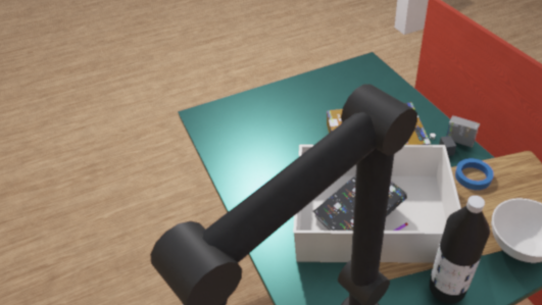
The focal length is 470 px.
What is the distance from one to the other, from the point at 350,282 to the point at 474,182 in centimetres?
57.5

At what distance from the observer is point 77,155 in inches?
106.69

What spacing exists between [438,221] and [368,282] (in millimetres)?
422

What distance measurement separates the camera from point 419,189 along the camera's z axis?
129.1cm

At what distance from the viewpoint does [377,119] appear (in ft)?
1.96

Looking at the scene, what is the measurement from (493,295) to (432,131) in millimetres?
590

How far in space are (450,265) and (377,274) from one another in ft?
0.62

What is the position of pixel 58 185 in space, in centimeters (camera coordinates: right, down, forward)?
(-107.8, 17.0, 255.3)

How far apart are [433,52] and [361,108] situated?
56.02 inches

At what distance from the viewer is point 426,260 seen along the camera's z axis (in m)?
1.11

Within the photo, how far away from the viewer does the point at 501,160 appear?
1.34 metres

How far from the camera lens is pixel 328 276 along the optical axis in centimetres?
112.3

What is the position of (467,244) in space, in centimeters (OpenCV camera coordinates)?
(38.8, 18.0, 87.9)

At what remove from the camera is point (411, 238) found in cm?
105.8

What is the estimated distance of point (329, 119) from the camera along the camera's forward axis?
4.813 ft

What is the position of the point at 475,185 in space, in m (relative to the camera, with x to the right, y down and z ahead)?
(0.576, 0.091, 1.259)

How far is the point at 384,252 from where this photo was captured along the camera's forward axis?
1.11 meters
